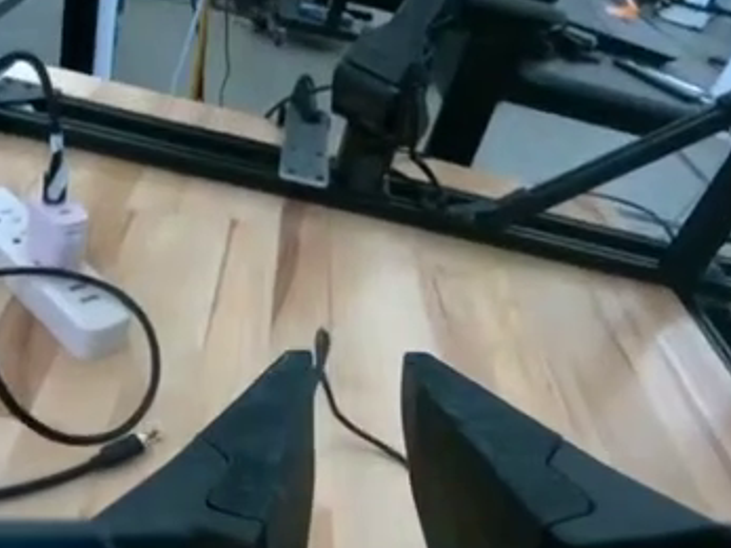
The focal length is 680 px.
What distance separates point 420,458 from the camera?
0.307 feet

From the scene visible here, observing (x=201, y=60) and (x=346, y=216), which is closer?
(x=346, y=216)

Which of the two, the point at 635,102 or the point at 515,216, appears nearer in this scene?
the point at 515,216

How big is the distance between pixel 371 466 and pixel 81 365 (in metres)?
0.20

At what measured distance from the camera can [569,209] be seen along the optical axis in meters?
0.86

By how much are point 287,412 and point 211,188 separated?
1.961ft

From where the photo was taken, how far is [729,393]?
25.21 inches

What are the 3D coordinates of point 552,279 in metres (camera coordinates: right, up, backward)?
(0.186, -0.005, -0.711)

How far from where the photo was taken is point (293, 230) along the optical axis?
63.8 cm

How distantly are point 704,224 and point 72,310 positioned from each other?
62.4cm

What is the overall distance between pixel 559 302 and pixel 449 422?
0.62 m

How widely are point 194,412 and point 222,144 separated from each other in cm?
35.7

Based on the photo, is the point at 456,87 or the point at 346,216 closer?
the point at 346,216

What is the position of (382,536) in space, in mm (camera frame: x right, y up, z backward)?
(9, -152, -401)

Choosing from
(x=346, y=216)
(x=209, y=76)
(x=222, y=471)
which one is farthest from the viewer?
(x=209, y=76)

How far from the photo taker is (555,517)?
0.06 meters

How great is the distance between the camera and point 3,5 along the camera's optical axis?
9.795 feet

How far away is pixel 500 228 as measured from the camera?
2.381ft

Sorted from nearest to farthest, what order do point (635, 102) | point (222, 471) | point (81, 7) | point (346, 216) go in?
point (222, 471)
point (346, 216)
point (635, 102)
point (81, 7)

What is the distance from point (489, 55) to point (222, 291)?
2.012ft

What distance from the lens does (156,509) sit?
0.193ft

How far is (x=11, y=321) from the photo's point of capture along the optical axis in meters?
0.44

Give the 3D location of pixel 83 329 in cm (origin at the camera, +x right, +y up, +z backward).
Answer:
(-18.1, -3.6, -42.0)
